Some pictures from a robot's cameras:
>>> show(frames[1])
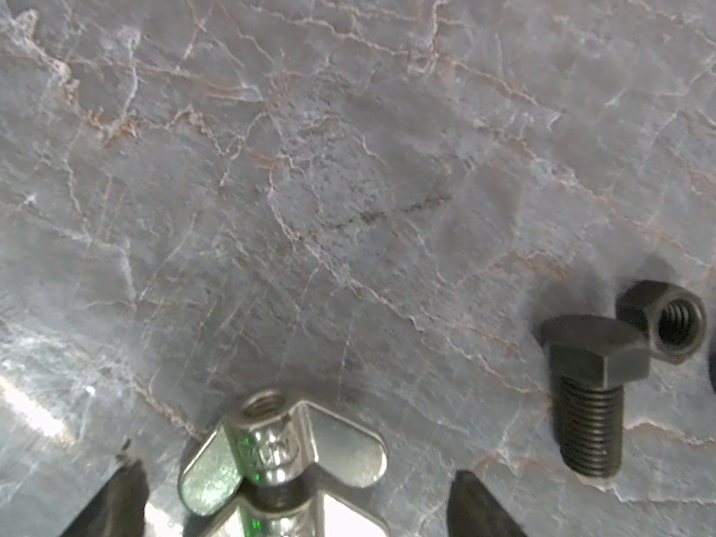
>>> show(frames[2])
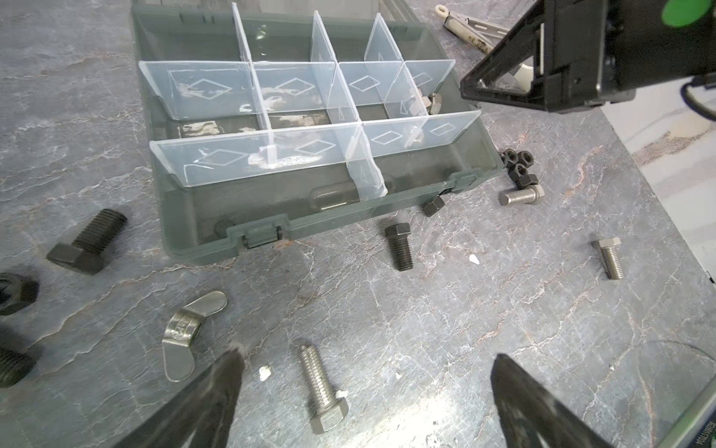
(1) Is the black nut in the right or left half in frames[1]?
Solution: Right.
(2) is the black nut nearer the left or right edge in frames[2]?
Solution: Right.
